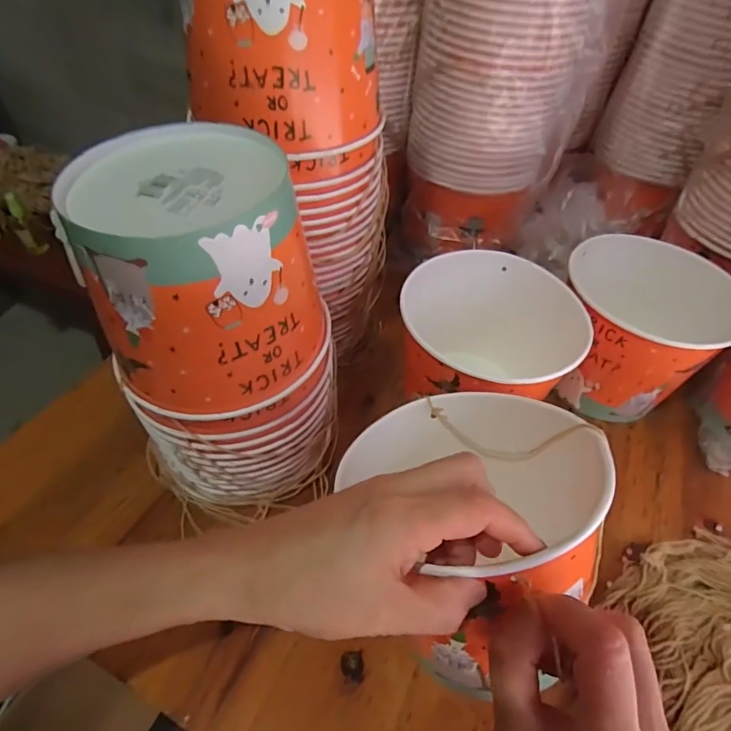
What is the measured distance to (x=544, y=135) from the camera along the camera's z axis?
496 millimetres

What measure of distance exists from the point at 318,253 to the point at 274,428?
166 mm

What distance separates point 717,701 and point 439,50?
0.575m

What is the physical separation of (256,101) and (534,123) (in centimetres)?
29.5

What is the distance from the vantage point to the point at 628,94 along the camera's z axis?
1.904ft

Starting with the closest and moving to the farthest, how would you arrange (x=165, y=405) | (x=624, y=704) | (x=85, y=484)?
(x=624, y=704)
(x=165, y=405)
(x=85, y=484)

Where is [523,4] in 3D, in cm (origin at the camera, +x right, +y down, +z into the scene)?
(13.6, -31.1, 40.6)

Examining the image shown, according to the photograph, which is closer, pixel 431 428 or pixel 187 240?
pixel 187 240

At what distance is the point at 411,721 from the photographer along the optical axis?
329 millimetres

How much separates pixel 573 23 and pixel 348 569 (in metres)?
0.497

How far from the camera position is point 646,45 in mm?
547

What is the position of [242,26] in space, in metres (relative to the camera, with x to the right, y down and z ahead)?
(-0.081, -0.223, 0.310)

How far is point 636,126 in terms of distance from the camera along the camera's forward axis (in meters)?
0.579

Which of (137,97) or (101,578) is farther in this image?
(137,97)

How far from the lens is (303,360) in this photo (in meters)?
0.344

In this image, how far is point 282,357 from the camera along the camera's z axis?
322mm

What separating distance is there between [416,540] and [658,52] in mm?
626

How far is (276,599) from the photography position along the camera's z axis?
20.0 cm

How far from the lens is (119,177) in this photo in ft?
0.920

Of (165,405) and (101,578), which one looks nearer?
(101,578)

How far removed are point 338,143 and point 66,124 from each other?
1111 mm

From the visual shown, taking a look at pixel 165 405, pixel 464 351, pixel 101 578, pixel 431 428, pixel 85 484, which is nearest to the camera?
pixel 101 578

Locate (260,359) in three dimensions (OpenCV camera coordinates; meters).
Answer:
(-0.068, -0.004, 0.308)
